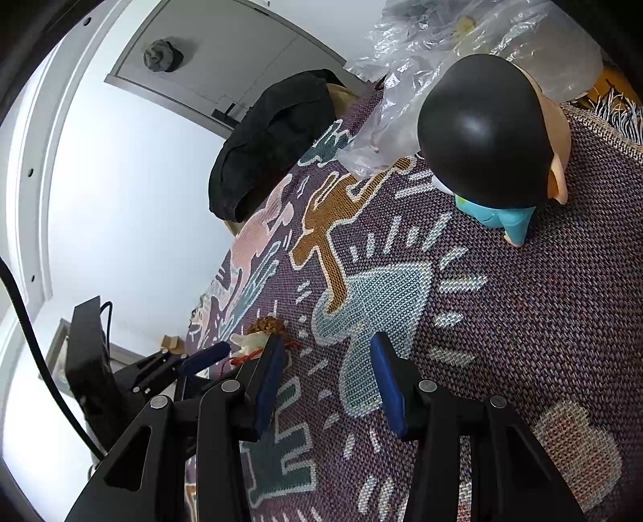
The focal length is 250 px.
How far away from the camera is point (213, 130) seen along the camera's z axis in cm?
125.9

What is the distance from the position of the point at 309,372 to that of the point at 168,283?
216.3cm

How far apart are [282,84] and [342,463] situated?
0.739 m

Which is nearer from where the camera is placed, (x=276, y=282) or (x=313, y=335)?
(x=313, y=335)

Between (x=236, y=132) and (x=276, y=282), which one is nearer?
(x=276, y=282)

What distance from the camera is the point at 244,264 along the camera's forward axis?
0.450 metres

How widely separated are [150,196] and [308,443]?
1.888 metres

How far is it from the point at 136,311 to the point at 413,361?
2678 mm

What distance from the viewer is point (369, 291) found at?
6.92 inches

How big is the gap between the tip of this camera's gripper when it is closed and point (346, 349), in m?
0.046

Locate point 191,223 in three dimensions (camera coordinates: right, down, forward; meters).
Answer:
(-0.996, -0.392, 1.625)

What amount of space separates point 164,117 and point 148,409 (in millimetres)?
1780

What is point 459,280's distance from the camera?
122mm

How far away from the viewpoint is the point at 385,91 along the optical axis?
128 mm

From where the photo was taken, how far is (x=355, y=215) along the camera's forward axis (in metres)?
0.229

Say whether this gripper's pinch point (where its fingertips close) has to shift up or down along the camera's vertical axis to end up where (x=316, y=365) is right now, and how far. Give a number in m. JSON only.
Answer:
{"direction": "down", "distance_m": 0.034}

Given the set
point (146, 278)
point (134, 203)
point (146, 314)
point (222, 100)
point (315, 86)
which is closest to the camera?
point (315, 86)

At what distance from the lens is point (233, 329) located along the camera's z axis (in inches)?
14.67

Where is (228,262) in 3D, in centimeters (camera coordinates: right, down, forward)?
(-20.3, -2.9, 48.7)

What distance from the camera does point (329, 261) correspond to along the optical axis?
0.761 feet

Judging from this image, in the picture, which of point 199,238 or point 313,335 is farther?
point 199,238

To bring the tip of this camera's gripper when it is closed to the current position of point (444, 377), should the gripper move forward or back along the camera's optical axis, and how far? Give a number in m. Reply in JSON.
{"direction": "back", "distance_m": 0.022}

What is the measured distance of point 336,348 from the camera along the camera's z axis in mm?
178

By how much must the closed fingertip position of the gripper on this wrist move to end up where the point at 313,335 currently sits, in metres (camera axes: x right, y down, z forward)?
(-0.011, 0.014, 0.078)

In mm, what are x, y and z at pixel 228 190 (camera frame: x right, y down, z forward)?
(-258, -228, 594)

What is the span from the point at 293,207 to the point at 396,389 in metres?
0.334

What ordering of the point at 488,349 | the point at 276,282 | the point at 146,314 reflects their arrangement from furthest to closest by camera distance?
the point at 146,314 > the point at 276,282 > the point at 488,349
